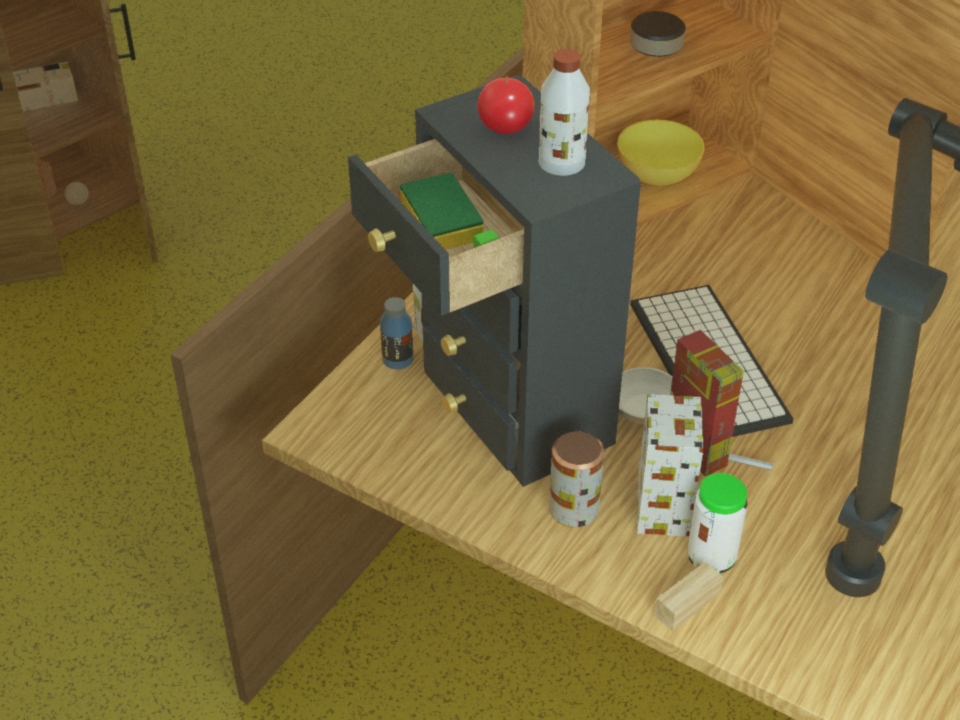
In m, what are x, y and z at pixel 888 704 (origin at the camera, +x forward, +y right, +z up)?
(1.713, 0.482, -0.407)

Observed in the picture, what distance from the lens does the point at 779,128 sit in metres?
2.367

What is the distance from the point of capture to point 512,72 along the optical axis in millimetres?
2535

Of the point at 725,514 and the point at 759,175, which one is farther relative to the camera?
the point at 759,175

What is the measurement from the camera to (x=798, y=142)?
2.343m

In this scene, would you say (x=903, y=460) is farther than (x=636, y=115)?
No

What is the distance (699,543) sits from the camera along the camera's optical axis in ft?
5.971

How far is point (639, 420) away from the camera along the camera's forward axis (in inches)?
79.10

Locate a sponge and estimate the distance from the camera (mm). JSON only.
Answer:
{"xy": [443, 209], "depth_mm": 1789}

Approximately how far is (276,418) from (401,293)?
346 millimetres

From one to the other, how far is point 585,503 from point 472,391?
0.730ft

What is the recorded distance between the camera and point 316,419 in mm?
2050

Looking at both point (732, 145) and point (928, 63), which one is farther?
point (732, 145)

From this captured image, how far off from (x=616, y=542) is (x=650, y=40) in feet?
2.641

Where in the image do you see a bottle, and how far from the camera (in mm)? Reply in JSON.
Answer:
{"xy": [396, 335], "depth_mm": 2077}

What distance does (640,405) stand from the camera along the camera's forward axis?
2.066 meters

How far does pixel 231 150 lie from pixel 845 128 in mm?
1981

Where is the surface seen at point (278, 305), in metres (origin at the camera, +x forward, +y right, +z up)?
(2.158, -0.300, 0.081)

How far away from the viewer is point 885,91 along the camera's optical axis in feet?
7.012
